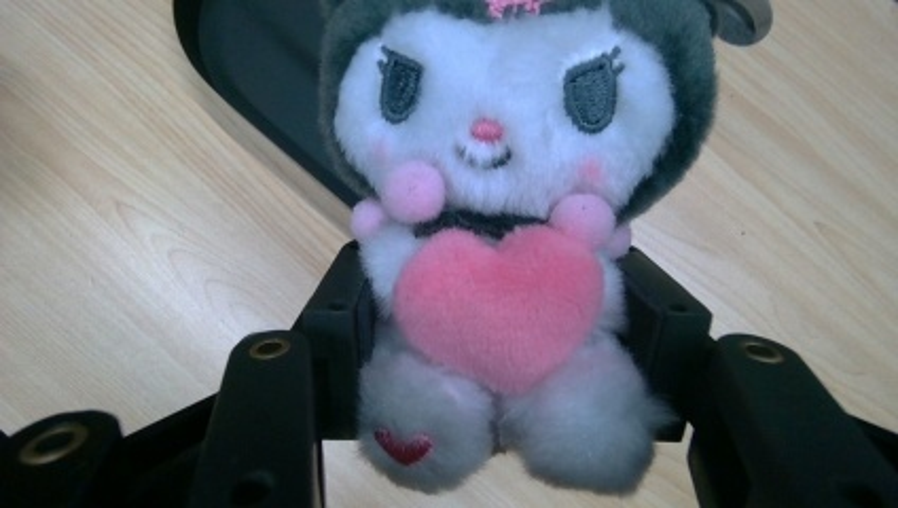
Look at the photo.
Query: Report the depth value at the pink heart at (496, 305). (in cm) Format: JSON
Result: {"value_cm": 7.3}
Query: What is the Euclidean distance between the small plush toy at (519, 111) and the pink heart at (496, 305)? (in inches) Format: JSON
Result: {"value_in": 1.2}
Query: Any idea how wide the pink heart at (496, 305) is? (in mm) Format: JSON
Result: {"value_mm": 31}
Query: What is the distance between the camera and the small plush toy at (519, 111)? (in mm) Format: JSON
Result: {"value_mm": 74}
